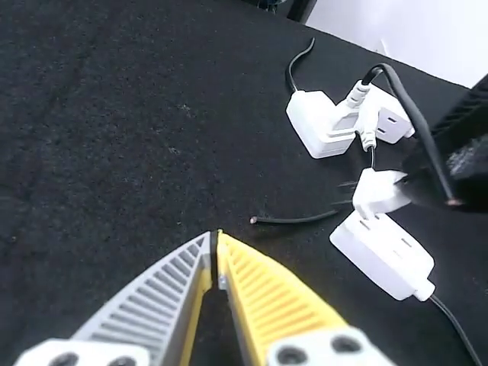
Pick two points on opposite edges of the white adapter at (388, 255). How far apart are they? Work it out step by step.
Real size ≈ 3.2 cm
Edges: (369, 278), (408, 234)
Size in pixels = sqrt((408 - 369)^2 + (278 - 234)^2) = 59 px
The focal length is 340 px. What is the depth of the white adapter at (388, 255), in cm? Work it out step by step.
Distance = focal length * real size / size in pixels = 340 * 3.2 / 59 = 18.4 cm
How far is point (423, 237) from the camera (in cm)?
22.7
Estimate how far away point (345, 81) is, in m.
0.32
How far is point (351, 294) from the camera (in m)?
0.18
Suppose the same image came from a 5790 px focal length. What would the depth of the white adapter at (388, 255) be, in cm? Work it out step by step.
Distance = focal length * real size / size in pixels = 5790 * 3.2 / 59 = 314.0 cm
